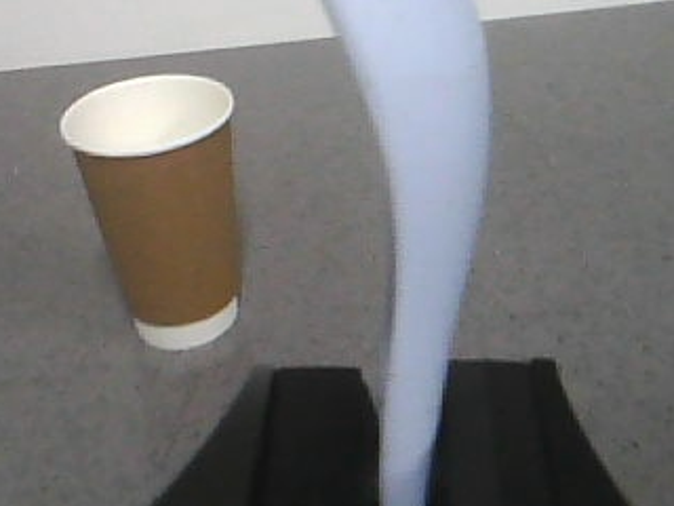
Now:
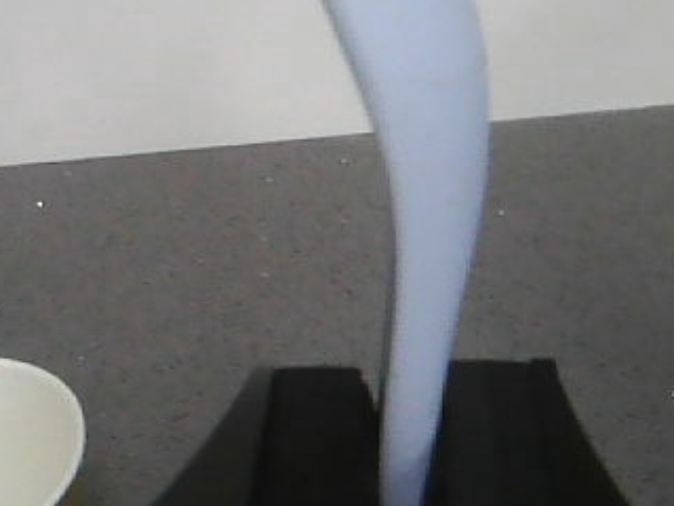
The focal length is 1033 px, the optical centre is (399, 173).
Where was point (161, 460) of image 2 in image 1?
[281, 199]
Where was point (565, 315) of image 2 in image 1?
[565, 123]
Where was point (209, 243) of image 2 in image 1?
[312, 92]
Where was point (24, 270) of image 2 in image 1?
hidden
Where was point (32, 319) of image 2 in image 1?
hidden
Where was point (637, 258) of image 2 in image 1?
[624, 91]
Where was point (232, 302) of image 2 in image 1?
[328, 122]
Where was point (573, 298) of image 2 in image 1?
[573, 114]
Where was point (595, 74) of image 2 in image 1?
out of view
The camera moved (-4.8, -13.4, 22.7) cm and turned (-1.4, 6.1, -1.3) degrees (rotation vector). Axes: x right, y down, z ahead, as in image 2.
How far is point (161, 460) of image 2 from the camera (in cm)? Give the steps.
Same point in image 1: (281, 199)
Lens distortion: small
Corrected for the turn = (281, 199) rotated by (1.4, -6.1, 1.3) degrees = (168, 170)
Shift in y = 170 - 460 = -290 px
Pixels from centre = 170 - 173 = -3 px
Depth = (focal length * move down - pixels from centre * move ahead) / shift = (1033 * (-13.4) - (-3) * 22.7) / (-290) = (-13842.2 - (-68.1)) / (-290) = -13774.1 / (-290) = 47.5 cm
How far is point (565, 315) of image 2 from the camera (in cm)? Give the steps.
Same point in image 1: (565, 123)
Lens distortion: small
Corrected for the turn = (565, 123) rotated by (1.4, -6.1, 1.3) degrees = (455, 101)
Shift in y = 101 - 315 = -214 px
Pixels from centre = 101 - 173 = -72 px
Depth = (focal length * move down - pixels from centre * move ahead) / shift = (1033 * (-13.4) - (-72) * 22.7) / (-214) = (-13842.2 - (-1634.4)) / (-214) = -12207.8 / (-214) = 57.0 cm
